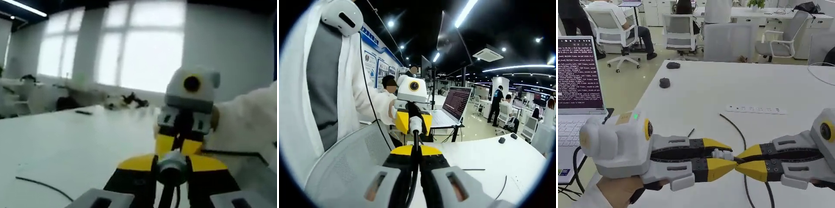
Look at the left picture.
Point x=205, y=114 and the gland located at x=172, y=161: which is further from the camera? Point x=205, y=114 is deeper.
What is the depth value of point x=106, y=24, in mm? Somewhere near 2832 mm.
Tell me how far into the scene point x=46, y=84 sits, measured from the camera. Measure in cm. Around 357.8 cm.
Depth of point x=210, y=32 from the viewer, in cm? Depth: 219.4 cm.
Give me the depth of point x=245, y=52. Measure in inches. Looks like 79.3 in.
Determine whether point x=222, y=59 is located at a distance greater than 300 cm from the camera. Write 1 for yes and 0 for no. 0
